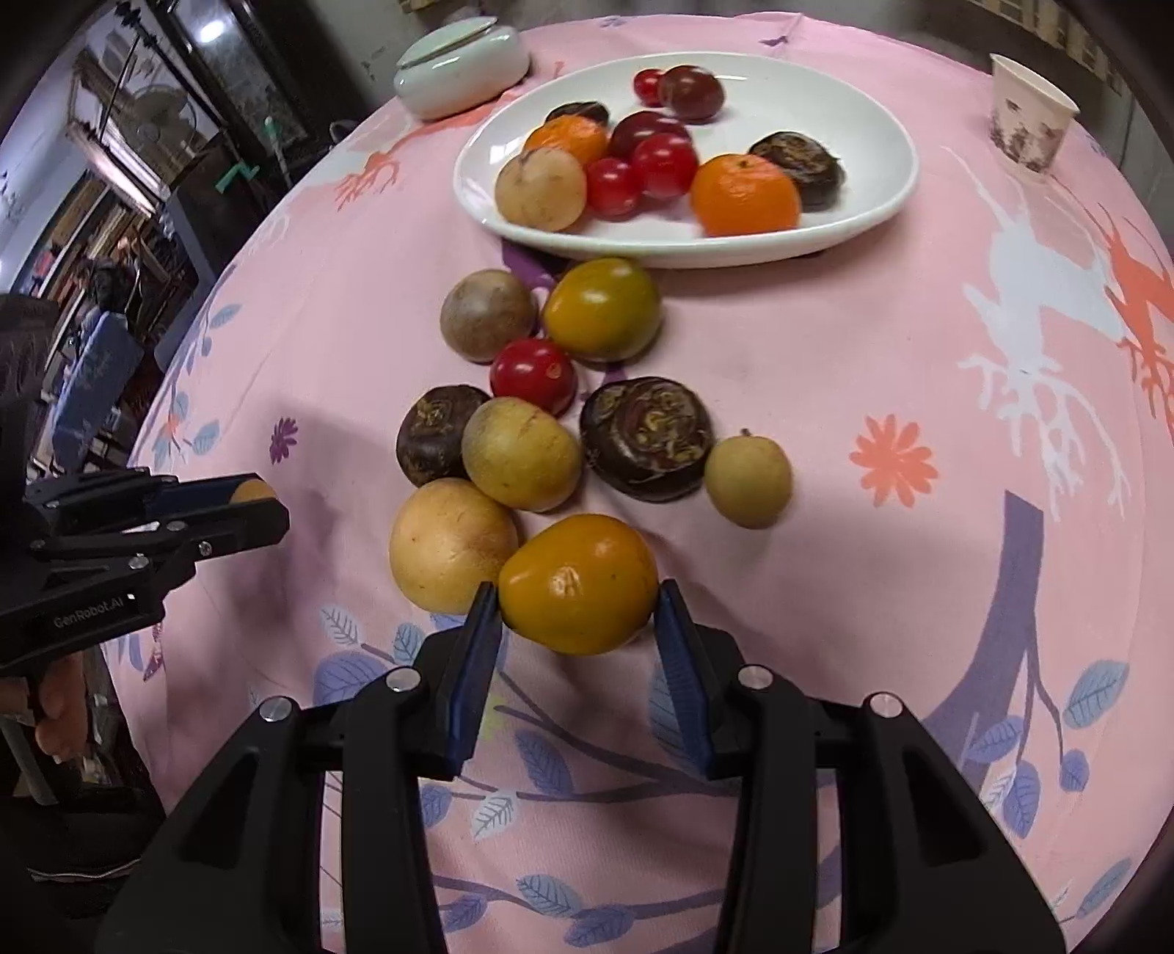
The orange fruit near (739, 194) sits 14cm from the camera.
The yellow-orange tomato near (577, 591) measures 4cm across.
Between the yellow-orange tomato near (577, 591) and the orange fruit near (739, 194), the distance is 15cm.
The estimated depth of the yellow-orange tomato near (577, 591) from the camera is 11cm.
